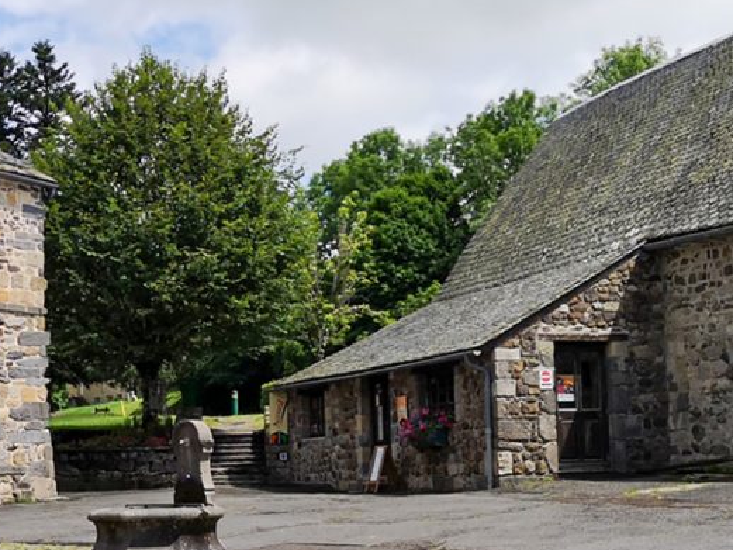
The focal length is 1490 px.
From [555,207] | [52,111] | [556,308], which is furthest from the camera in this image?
[52,111]

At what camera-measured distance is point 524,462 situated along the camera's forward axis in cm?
2138

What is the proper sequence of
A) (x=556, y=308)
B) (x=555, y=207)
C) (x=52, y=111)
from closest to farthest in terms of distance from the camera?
(x=556, y=308)
(x=555, y=207)
(x=52, y=111)

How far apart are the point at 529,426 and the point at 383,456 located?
14.9ft

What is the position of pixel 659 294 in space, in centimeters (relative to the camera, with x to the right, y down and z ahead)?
(445, 30, 2277)

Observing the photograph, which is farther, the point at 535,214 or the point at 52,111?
the point at 52,111

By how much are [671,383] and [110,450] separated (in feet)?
38.9

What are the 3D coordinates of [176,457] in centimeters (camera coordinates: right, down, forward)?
(-153, 147, 1216)

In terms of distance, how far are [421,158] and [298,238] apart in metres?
29.3

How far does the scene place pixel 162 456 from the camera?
97.2 ft

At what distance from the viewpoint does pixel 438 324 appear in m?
25.9

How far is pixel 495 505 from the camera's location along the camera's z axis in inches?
699

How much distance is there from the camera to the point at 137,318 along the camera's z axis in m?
31.0

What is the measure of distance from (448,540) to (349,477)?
532 inches

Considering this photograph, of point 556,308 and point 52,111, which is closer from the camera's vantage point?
point 556,308

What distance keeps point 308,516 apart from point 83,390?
132ft

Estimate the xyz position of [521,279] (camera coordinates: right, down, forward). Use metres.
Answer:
(2.73, 0.07, 26.42)

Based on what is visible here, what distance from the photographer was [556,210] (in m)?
27.7

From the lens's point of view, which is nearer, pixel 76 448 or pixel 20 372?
pixel 20 372

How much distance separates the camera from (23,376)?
2434cm

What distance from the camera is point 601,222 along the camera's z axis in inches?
987

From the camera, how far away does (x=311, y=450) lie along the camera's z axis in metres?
30.0

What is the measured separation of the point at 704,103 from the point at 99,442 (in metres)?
14.0
